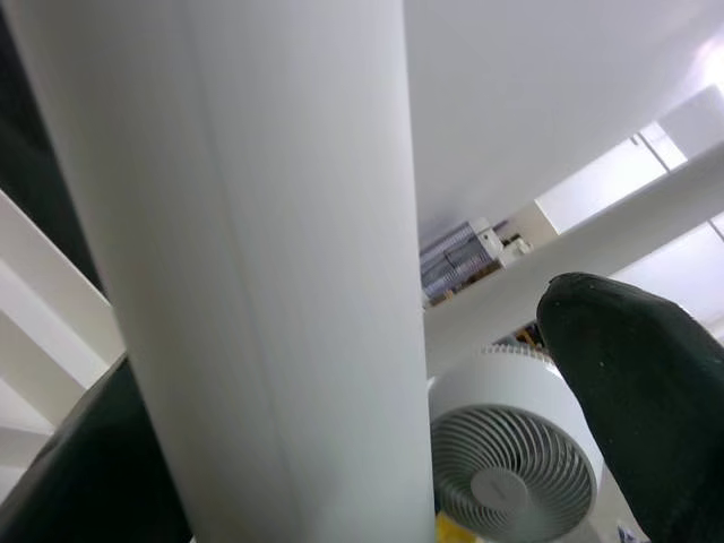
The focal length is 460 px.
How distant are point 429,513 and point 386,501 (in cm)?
1.2

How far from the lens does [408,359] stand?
0.06 meters

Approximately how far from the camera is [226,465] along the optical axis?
0.06m

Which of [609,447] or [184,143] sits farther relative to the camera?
[609,447]

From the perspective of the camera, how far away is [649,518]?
0.07 m

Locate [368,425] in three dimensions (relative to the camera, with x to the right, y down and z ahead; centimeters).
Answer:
(0.0, 2.0, 6.0)

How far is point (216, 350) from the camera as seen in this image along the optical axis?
5.8 centimetres

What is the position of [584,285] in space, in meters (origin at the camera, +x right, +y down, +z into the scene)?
(0.040, 0.003, 0.085)

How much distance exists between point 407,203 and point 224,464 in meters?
0.04

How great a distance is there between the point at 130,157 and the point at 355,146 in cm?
2.5

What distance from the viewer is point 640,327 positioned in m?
0.07

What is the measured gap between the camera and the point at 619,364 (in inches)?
2.87

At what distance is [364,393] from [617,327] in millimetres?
44

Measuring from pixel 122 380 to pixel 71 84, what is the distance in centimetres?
4.0

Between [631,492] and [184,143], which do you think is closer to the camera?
[184,143]

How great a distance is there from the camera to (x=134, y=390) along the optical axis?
0.07 metres

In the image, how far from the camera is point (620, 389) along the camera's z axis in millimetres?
72

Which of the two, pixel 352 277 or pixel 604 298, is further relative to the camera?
pixel 604 298

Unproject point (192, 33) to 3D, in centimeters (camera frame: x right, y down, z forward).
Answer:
(-1.7, -2.3, 4.5)

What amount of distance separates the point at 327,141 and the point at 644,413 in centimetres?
5.9

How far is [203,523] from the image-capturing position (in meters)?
0.06
